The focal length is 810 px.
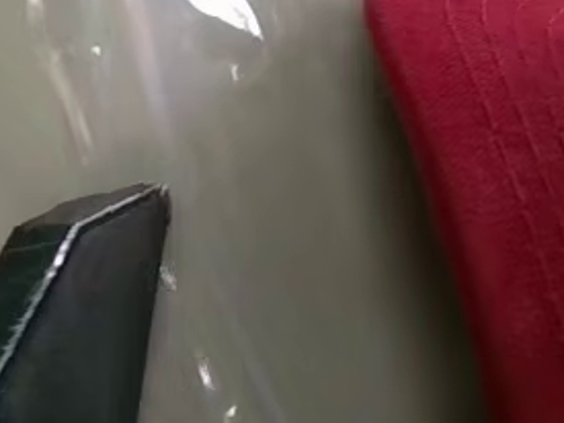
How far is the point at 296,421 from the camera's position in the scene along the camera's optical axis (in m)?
0.106

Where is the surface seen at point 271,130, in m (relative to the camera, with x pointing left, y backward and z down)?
(0.001, -0.118, -0.012)

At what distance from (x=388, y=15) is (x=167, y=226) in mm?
48

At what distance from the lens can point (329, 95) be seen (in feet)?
0.404

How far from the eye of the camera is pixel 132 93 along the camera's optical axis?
111 millimetres

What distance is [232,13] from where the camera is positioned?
121mm

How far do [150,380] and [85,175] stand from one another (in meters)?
0.027

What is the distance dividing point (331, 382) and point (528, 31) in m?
0.065

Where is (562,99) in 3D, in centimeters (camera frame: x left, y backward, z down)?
(-4.4, -12.3, -1.8)

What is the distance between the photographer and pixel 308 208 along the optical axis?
0.382 feet

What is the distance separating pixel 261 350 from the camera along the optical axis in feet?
0.355

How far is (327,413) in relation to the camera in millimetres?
108

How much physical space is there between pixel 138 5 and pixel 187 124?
1.8cm

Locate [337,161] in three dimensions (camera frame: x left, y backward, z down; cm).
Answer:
(-0.8, -12.0, -0.8)

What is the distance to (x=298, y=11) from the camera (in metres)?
0.126

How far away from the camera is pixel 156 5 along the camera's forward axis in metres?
0.115

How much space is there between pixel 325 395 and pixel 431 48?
54 millimetres

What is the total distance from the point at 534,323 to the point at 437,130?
0.101ft
